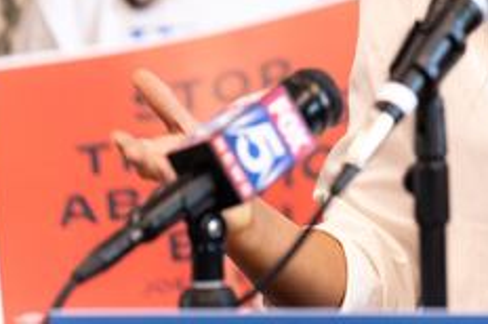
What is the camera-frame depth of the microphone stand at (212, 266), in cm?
167.2
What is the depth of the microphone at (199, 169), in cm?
166.1
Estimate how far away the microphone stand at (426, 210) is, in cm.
168.6
